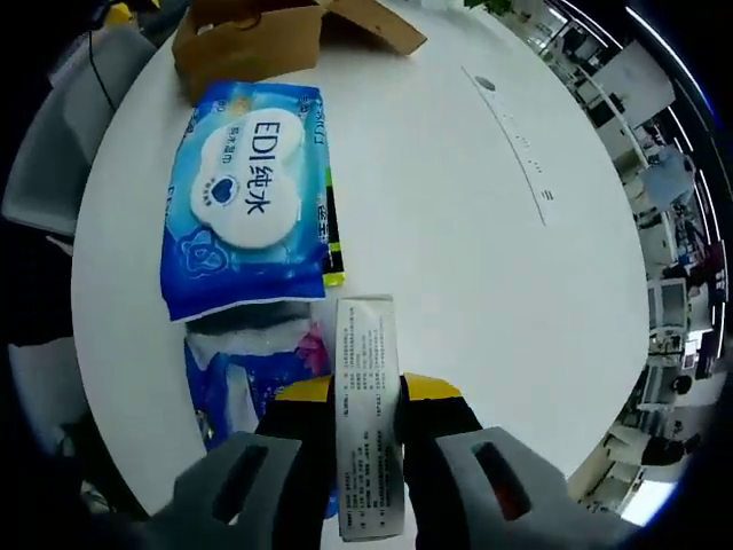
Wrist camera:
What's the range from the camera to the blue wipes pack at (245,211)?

12.4 centimeters

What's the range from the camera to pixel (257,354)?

10.8 centimeters

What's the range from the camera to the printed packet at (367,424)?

8.2 centimeters

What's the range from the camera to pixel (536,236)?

22.0 centimeters

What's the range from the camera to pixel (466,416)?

6.9 centimeters

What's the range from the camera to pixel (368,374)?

9.4 centimeters

